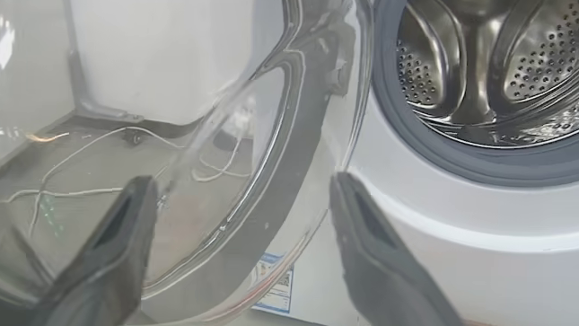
Q: I'm wondering how far the spot at pixel (564, 26) is from the spot at pixel (489, 270). Give it in inches. Tell me briefly.
A: 18.2in or so.
Q: Along the viewing direction, how far away is the spot at pixel (552, 164)? Give it in inches. Tell me briefly.
A: It's roughly 20.7in from the lens.
Q: Which is further off, the spot at pixel (552, 36) or the spot at pixel (489, 270)? Tell me briefly.
A: The spot at pixel (552, 36) is farther.
